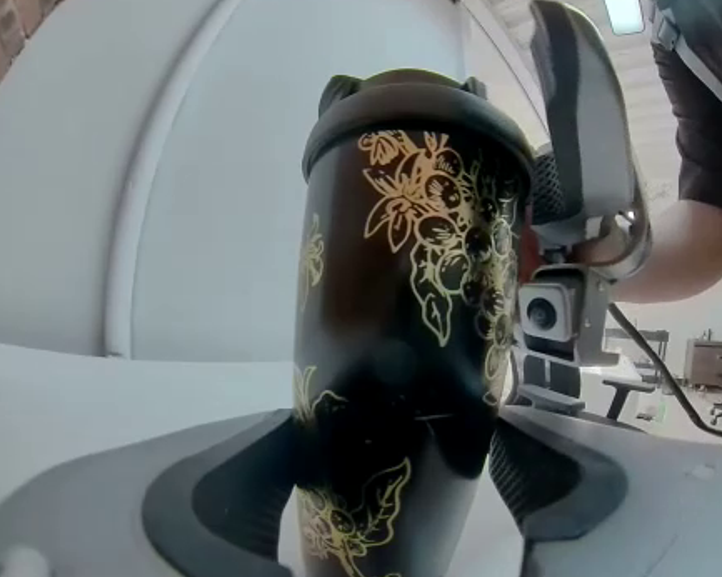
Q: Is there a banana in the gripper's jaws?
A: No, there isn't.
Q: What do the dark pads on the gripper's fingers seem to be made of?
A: They seem to be made of rubber or a similar soft plastic.
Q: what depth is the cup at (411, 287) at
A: Roughly 7.2 centimetres.
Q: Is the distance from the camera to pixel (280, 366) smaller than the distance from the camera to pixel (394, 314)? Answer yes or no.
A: no
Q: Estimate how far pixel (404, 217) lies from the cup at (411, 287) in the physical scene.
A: Around 2.1 centimetres, point to point.
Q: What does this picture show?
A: A gripper with dark ridged pads holds a black tumbler decorated with gold flowers and berries, with a person's arm and another device with a camera at the right.
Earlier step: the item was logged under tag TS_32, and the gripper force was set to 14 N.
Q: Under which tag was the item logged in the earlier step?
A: TS_32
